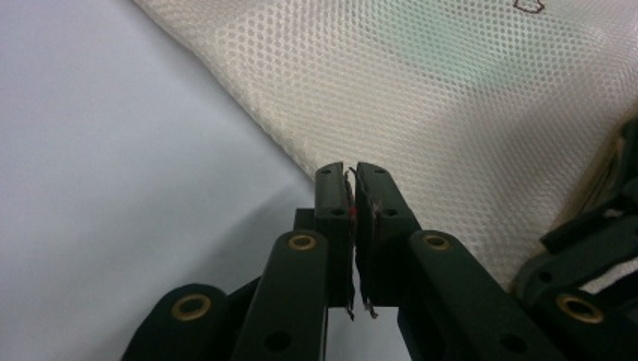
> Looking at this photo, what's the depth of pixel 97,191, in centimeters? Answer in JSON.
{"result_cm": 11.7}
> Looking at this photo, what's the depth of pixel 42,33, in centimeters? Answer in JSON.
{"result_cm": 14.1}
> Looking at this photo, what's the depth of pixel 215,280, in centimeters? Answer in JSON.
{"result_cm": 11.2}
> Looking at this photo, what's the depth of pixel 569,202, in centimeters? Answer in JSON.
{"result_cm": 15.8}
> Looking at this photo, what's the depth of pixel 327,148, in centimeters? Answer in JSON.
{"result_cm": 14.1}
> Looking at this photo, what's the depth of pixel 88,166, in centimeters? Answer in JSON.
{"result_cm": 12.0}
